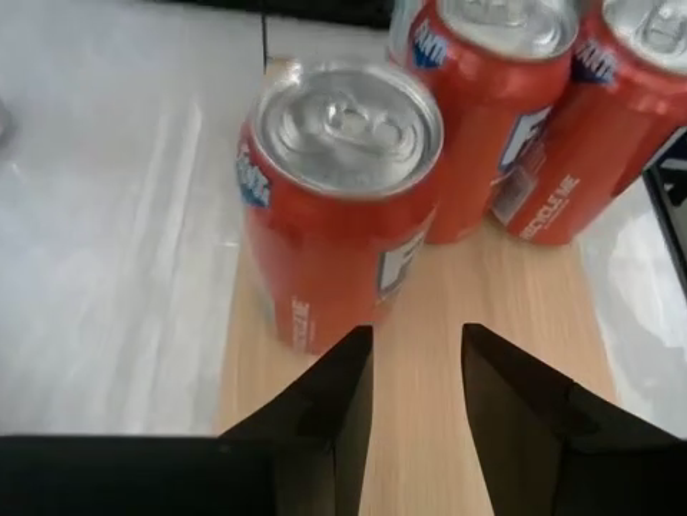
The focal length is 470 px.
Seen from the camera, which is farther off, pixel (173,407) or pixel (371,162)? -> Pixel (173,407) is deeper.
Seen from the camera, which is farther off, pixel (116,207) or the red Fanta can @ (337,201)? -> Pixel (116,207) is deeper.
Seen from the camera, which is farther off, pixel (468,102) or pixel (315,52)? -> Pixel (315,52) is deeper.
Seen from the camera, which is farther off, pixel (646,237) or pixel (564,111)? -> Pixel (646,237) is deeper.
